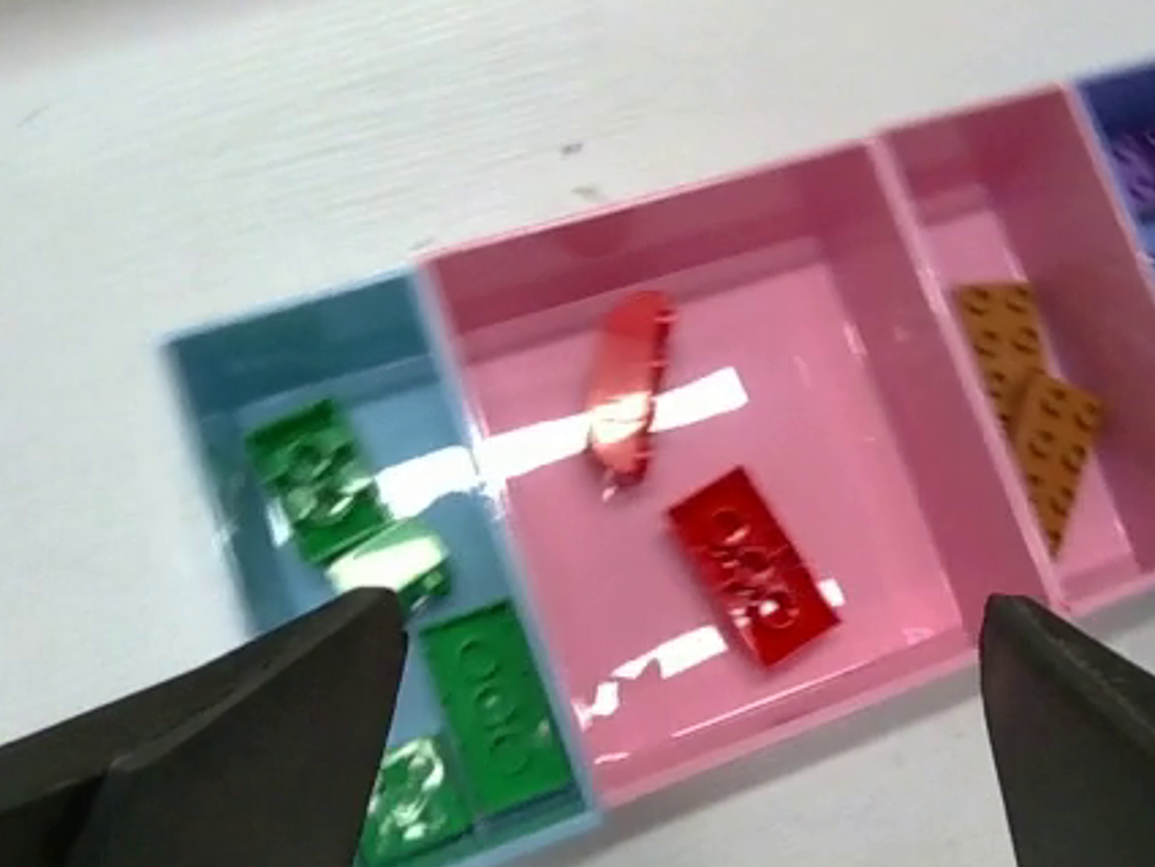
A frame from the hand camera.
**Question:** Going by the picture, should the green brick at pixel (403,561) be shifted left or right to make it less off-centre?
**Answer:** Right

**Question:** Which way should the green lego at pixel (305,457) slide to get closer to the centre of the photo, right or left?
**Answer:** Right

